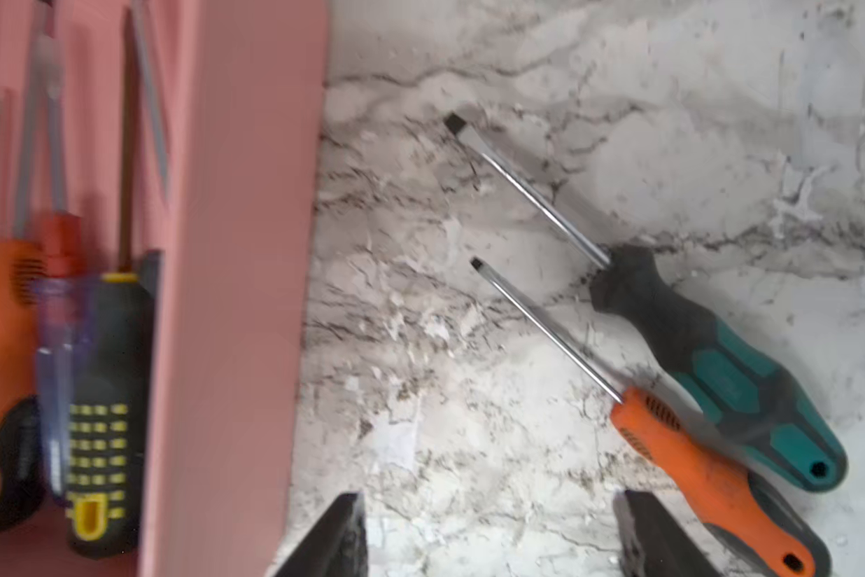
**Question:** Treating the image as a 2D array with row 0 at the bottom, is the teal-and-black screwdriver at <714, 364> in a lower-numbered row than the orange-and-black screwdriver at <714, 484>?
**Answer:** No.

**Question:** Which of the teal-and-black screwdriver at <714, 364> or the orange-and-black screwdriver at <714, 484> sits with a smaller gap to the image's lower border?
**Answer:** The orange-and-black screwdriver.

**Question:** Which border of the image, right or left, is nearer to the teal-and-black screwdriver at <714, 364>?
**Answer:** Right.

